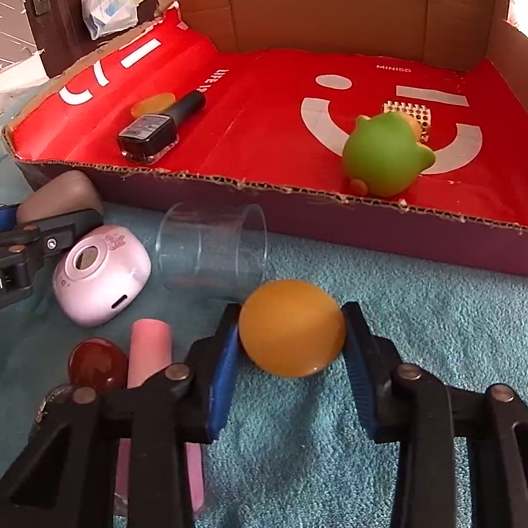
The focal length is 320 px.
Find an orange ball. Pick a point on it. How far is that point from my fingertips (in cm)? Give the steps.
Where the fingertips would meet: at (293, 319), depth ≈ 12.9 cm
Orange ball: at (292, 328), depth ≈ 10.5 cm
Forward = object depth − fingertip depth = 10.5 − 12.9 = -2.4 cm
Right of the fingertips ≈ 0.0 cm
Down from the fingertips ≈ -0.3 cm
Straight-line distance = √(forward² + right² + down²) = √((-2.4)² + 0.0² + (-0.3)²) = 2.4 cm
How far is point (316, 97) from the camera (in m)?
0.238
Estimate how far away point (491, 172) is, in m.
0.170
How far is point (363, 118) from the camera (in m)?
0.159
